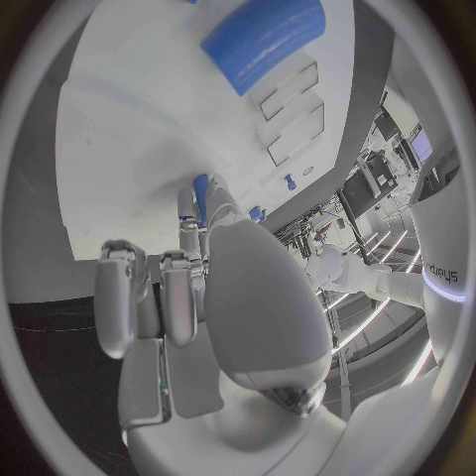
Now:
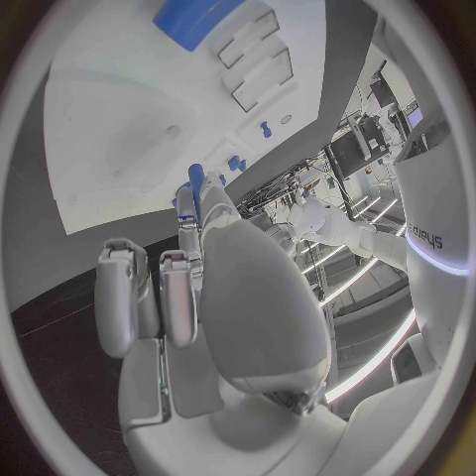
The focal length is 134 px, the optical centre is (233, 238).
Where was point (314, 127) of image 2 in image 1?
[331, 174]
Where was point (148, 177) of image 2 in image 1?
[169, 221]
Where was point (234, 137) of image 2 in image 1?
[259, 188]
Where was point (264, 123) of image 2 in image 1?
[288, 175]
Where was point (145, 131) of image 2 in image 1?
[172, 176]
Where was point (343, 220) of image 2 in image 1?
[359, 266]
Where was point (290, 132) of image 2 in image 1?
[309, 181]
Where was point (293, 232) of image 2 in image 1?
[310, 282]
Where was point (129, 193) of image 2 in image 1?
[147, 234]
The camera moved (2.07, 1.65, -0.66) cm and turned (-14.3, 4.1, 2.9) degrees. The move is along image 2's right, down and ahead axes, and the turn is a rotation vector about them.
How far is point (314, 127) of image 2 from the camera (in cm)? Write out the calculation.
In image 1: (331, 174)
Lens distortion: too large to triangulate
Depth by eye ≈ 28.6 cm
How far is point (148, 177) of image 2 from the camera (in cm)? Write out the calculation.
In image 1: (169, 221)
Lens distortion: too large to triangulate
Depth by eye ≈ 16.8 cm
